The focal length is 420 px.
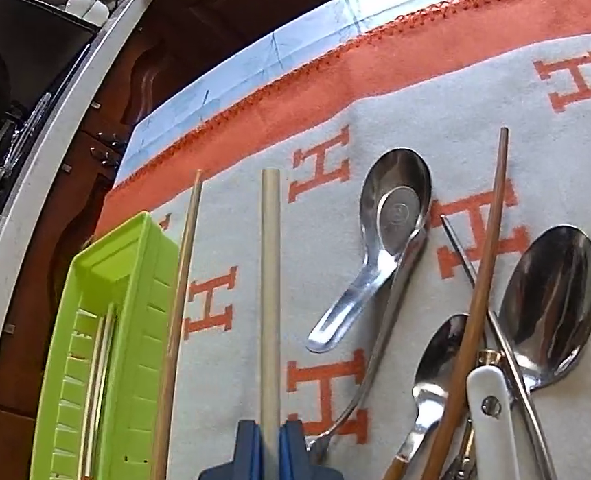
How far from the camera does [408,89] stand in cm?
26.1

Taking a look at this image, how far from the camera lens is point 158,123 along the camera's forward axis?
19.92 inches

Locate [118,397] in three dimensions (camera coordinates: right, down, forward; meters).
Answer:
(-0.105, 0.090, 0.220)

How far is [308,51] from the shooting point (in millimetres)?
368

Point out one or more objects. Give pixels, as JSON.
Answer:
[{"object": "pale chopstick", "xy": [270, 290]}]

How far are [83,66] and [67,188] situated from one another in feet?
0.777

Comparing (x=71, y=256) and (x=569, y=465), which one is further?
(x=71, y=256)

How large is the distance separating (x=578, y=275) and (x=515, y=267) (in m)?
0.040

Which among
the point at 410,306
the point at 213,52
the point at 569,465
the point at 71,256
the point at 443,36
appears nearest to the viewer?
the point at 569,465

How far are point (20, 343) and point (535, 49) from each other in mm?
565

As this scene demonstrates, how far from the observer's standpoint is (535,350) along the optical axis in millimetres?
135

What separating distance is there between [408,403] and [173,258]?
0.201 m

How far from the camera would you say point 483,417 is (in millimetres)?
122

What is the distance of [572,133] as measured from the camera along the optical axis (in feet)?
0.590

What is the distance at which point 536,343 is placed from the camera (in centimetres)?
13.6

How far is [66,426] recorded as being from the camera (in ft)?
0.910

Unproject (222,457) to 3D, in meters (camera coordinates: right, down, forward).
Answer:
(-0.040, 0.120, 0.208)

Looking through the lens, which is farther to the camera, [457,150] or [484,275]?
[457,150]
